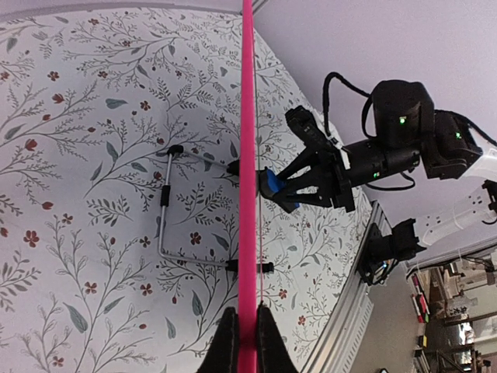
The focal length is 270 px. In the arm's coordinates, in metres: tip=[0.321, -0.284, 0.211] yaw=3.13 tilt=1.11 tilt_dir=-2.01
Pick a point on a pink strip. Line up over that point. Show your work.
Pink strip: pixel (247, 267)
Going straight down, the gripper lands at: (119, 308)
Offset right in the image ≈ -0.008 m (as if seen from straight overhead; perspective puts the point's pixel right of the landing spot)
Offset up in the image ≈ 0.018 m
Image right, in the arm's axes = (cos(yaw), sin(yaw)) = (cos(3.13), sin(3.13)) = (-1.000, 0.012)
Image up, in the arm's axes = (-sin(yaw), cos(yaw)) = (-0.012, -1.000)
Move = offset right × image right + offset up × image up = -0.008 × (-1.000, 0.012) + 0.018 × (-0.012, -1.000) = (0.008, -0.018) m
Goal = tip + move = (0.321, -0.284) + (0.008, -0.018) = (0.329, -0.302) m
Length of the move = √(0.008² + (-0.018)²) = 0.01970 m
Lined up before moving (within 0.02 m)? 0.01970 < 0.02, so yes
